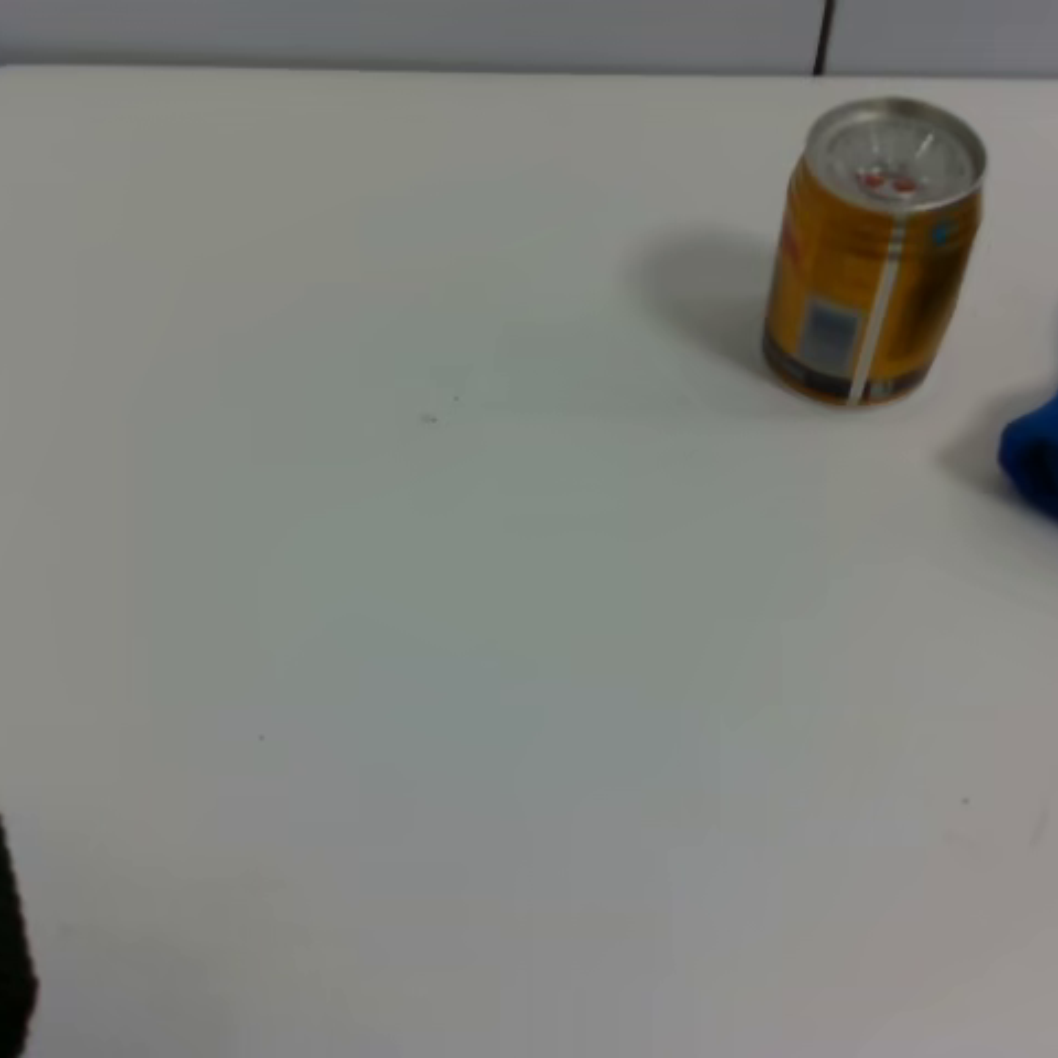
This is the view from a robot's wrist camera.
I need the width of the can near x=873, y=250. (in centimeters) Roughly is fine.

Close to 6 centimeters.

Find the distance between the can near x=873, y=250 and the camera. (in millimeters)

That's 449 millimeters.

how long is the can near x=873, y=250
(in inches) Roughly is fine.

Roughly 4 inches at its longest.

